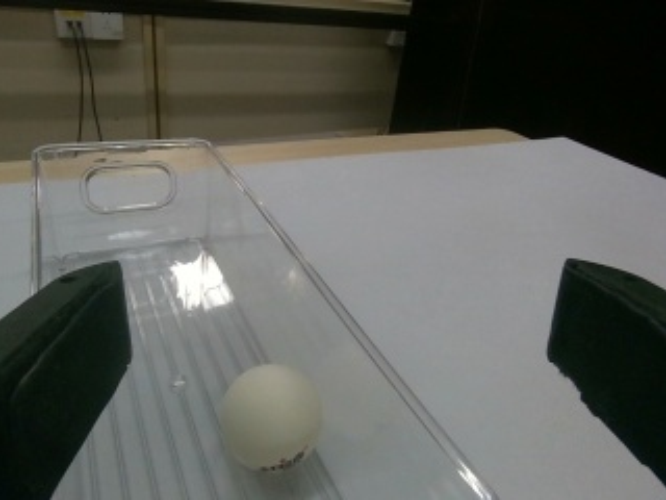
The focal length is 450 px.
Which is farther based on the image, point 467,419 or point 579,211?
point 579,211

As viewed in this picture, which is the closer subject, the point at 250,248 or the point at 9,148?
the point at 250,248

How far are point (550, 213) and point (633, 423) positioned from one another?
1.338 ft

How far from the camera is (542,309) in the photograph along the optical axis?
0.313 metres

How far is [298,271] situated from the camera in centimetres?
18.7

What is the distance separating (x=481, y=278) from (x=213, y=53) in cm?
134.5

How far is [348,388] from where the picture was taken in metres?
0.172

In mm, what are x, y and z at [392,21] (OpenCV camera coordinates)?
(167, -654, 1312)

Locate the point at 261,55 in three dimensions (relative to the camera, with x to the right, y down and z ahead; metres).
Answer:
(-0.241, -0.649, 1.489)

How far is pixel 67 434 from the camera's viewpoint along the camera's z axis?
65 millimetres

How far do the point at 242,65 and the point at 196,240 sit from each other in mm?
1327

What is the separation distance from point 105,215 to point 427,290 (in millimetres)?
216

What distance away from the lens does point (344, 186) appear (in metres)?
0.426

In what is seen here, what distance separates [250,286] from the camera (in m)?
0.263

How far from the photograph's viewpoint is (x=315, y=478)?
185mm

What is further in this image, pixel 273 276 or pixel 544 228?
pixel 544 228

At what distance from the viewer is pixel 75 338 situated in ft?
0.222

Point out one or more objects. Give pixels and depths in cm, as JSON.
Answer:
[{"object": "small white ball", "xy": [269, 415], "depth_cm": 16.6}]
